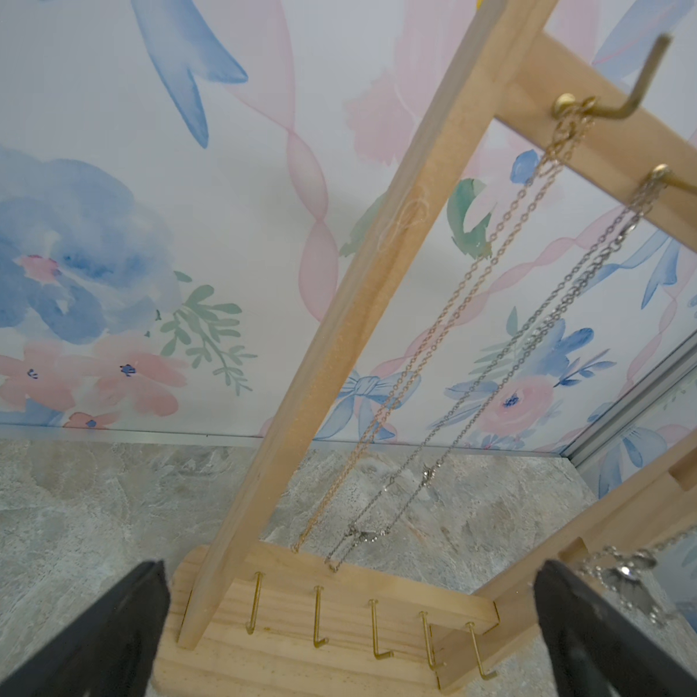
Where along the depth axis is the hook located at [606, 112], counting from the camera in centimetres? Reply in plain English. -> The camera sees the hook located at [606, 112] at a depth of 11.2 centimeters.
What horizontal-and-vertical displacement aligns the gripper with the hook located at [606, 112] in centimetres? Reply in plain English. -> To aim the arm at the hook located at [606, 112], jog it 7.3 centimeters to the right and 9.6 centimeters up.
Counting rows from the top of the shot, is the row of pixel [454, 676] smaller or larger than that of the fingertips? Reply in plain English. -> The row number is larger for pixel [454, 676].
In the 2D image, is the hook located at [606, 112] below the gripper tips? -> No.
